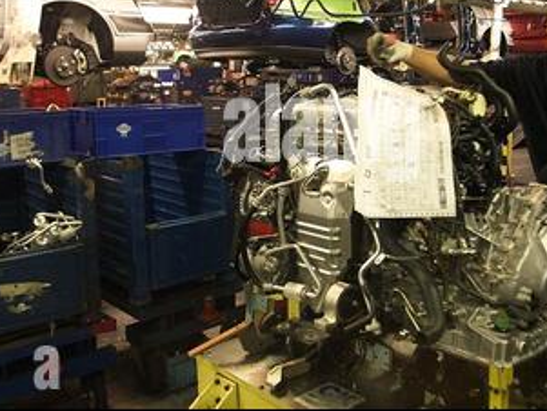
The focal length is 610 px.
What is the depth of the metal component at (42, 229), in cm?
300.6
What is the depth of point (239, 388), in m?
1.854
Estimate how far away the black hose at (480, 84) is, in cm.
196.6
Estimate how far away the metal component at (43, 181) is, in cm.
319.9
